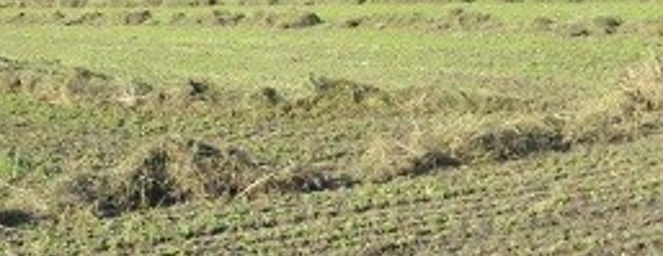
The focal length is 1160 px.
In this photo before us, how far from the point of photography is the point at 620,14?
45.1 meters

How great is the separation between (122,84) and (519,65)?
11.1m

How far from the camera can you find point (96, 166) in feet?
58.9

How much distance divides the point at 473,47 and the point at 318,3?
22783mm

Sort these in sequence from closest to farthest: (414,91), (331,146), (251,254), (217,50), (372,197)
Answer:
1. (251,254)
2. (372,197)
3. (331,146)
4. (414,91)
5. (217,50)

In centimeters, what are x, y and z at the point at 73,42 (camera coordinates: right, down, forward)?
(-1008, -334, 4470)

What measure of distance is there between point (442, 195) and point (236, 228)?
2.98 meters

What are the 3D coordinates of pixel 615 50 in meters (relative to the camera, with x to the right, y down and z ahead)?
(7.91, -2.20, 34.43)

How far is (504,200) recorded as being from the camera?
15.0m

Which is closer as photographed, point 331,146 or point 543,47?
point 331,146

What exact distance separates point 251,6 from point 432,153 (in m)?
41.7

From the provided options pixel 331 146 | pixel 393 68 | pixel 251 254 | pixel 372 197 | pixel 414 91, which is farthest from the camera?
pixel 393 68

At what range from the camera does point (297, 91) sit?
1023 inches

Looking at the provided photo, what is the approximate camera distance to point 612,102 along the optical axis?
840 inches

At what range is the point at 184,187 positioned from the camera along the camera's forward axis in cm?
1561

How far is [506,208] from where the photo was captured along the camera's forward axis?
14627 mm

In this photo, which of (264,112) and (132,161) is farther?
(264,112)

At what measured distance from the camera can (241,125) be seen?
23.0m

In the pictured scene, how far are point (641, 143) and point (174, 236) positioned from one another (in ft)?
28.5

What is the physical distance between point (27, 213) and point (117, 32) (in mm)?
35388

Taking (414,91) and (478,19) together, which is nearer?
(414,91)

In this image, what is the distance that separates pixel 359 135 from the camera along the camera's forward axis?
2135 centimetres

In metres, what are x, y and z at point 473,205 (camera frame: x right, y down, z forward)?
(1.72, 0.95, 14.77)
